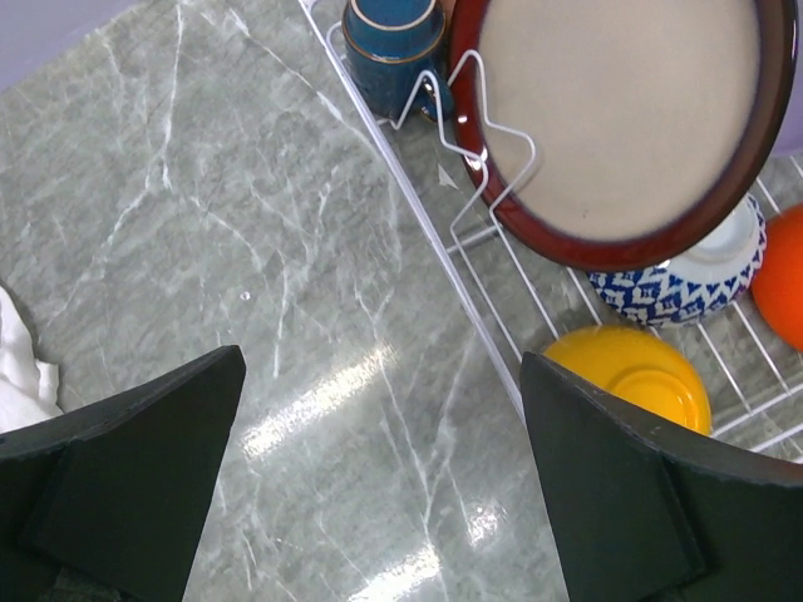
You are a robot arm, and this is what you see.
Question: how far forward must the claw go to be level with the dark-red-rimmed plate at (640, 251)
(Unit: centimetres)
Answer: About 11.2 cm.

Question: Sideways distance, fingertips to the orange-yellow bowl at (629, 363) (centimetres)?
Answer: Roughly 13.6 cm to the right.

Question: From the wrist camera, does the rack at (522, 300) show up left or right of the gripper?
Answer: Confirmed: right.

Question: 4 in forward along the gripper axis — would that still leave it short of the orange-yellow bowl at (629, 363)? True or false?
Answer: false

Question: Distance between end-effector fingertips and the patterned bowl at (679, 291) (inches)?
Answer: Estimated at 8.9 in.

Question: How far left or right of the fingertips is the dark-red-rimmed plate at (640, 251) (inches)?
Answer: My estimate is 5.3 in to the right.

